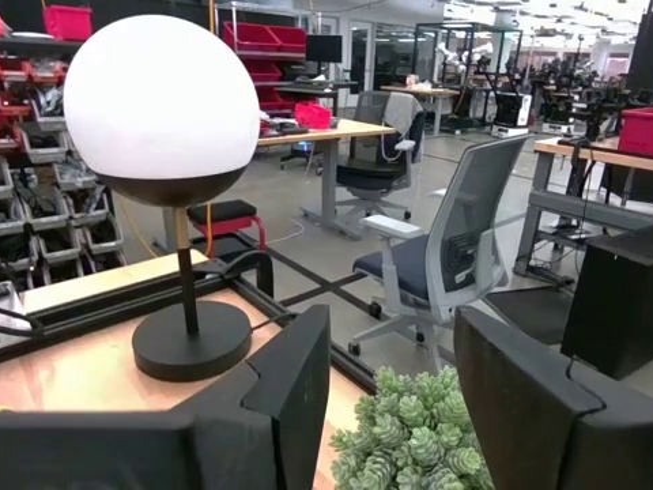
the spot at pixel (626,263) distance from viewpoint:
1.59 metres
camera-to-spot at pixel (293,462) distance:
0.07 metres
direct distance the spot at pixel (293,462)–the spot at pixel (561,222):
2.98 metres
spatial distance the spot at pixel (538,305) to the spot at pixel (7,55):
2.64 metres
